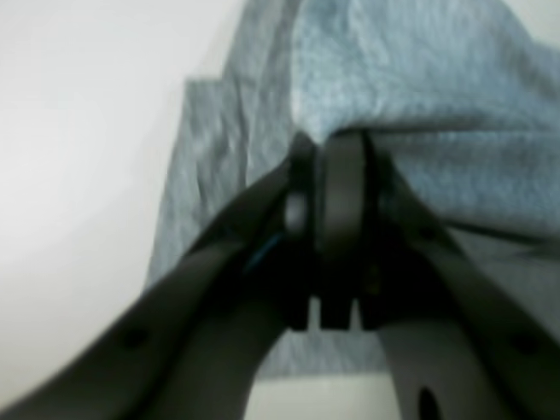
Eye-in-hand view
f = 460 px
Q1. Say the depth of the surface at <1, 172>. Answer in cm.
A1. 18.2 cm

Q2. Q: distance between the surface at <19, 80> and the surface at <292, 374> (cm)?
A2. 15.5 cm

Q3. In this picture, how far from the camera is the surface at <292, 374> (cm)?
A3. 20.3 cm

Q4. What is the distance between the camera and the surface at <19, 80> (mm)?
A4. 176 mm

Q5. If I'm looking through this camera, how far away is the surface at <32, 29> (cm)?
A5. 17.3 cm

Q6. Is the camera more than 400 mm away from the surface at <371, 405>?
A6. No

